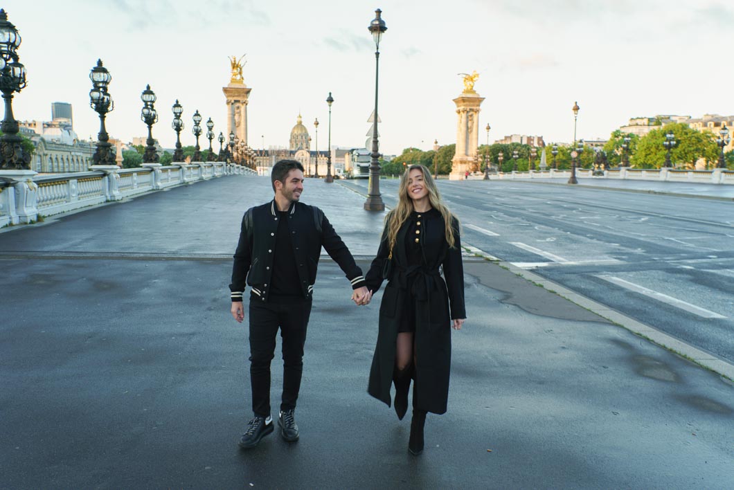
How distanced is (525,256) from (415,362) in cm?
970

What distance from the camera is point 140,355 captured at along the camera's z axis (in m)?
6.01

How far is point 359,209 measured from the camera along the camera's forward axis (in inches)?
948

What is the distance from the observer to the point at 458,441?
14.3 ft

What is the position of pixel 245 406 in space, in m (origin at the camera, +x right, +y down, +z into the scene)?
(-0.95, 1.26, 4.88)

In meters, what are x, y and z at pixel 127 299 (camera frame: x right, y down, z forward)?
(-3.16, 0.72, 8.28)

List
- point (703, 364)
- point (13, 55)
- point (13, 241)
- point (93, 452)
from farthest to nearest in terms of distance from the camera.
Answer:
point (13, 55) > point (13, 241) > point (703, 364) > point (93, 452)

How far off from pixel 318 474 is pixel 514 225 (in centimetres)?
1663

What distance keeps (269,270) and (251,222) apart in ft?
1.22

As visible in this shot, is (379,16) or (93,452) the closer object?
(93,452)

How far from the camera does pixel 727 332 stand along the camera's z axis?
752 cm

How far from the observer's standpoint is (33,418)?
455cm

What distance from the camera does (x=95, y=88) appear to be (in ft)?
78.7

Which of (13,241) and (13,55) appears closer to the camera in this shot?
(13,241)

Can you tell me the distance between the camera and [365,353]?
6.21 m

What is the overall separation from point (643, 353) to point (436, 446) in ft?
10.4

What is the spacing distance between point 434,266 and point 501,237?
42.3ft

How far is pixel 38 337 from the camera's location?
6.54 metres

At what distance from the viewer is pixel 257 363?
430 cm

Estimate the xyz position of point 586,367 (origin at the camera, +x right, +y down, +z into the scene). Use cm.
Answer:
(210, 117, 598)

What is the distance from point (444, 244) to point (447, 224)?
0.14 metres

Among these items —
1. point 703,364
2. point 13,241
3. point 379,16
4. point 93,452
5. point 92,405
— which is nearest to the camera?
point 93,452

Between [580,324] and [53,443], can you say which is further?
[580,324]
